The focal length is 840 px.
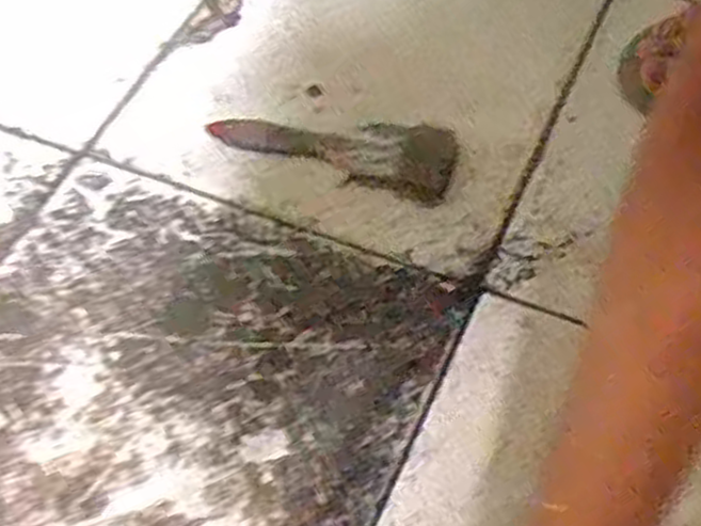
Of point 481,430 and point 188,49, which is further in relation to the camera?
point 188,49

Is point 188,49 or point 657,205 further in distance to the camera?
point 188,49

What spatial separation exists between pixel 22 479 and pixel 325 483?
0.175 m

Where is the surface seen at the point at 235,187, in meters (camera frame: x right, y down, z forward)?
(-0.076, -0.053, 0.620)

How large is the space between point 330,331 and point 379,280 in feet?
0.152

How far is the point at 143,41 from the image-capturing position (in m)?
1.057

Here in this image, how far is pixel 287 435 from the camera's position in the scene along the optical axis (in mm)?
525

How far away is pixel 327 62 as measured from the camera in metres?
0.665

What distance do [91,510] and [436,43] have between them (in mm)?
401

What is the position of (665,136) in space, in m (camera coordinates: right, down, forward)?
(0.221, -0.090, 0.566)

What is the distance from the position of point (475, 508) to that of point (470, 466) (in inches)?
0.95

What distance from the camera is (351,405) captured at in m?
0.527

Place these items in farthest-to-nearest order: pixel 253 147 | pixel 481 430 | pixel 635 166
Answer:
1. pixel 253 147
2. pixel 635 166
3. pixel 481 430

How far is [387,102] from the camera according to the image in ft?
2.053

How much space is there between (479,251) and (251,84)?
222 mm

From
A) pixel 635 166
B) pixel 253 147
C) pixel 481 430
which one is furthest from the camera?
pixel 253 147

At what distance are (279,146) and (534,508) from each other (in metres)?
0.311

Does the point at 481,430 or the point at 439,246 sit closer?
the point at 481,430

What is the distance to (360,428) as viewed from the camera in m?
0.520

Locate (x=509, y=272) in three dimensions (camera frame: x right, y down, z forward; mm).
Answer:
(105, 6, 550)

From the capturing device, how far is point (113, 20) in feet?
3.397

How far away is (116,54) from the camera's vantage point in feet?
3.484

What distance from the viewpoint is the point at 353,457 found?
1.682 ft
